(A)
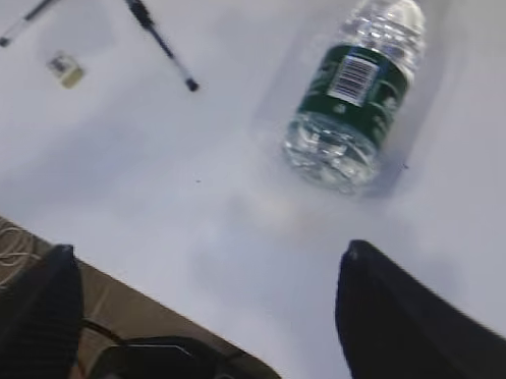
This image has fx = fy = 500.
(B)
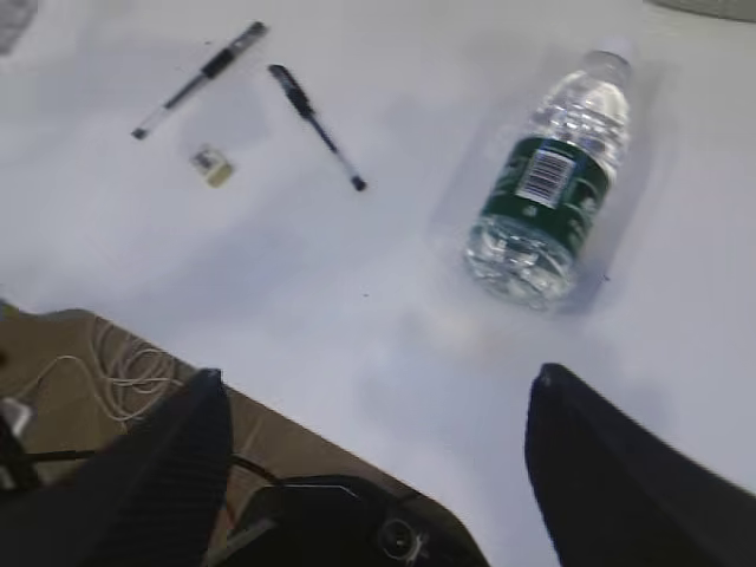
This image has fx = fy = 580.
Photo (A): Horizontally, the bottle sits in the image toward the right.
